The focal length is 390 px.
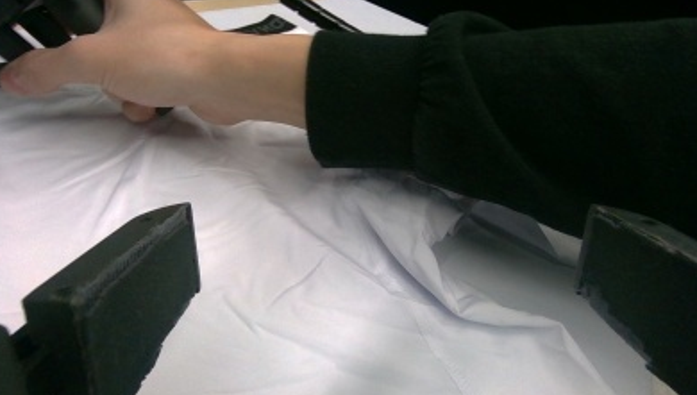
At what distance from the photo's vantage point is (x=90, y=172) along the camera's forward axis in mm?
217

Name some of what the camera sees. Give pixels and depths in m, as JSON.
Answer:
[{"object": "white garment", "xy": [286, 290], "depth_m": 0.187}, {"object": "black sleeve", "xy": [528, 111], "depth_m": 0.168}]

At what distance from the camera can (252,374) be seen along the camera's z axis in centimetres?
15.4

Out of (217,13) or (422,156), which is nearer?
(422,156)

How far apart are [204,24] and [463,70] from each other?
0.147 meters

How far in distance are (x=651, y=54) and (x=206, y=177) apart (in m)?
0.227

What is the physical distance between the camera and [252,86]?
0.667ft

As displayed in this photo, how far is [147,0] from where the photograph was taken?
21.5 cm

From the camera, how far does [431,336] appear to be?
0.183 m

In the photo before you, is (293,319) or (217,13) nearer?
(293,319)

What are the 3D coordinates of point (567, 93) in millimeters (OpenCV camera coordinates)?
(93, -44, 162)

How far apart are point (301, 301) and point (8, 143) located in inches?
7.57

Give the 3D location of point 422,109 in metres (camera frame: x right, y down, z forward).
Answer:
(0.035, -0.041, 0.180)

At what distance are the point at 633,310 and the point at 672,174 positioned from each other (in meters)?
0.115

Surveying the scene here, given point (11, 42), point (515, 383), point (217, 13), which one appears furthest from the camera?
point (217, 13)

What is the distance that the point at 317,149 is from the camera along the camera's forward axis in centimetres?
20.7

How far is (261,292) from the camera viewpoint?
183 mm

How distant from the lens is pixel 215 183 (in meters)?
0.231
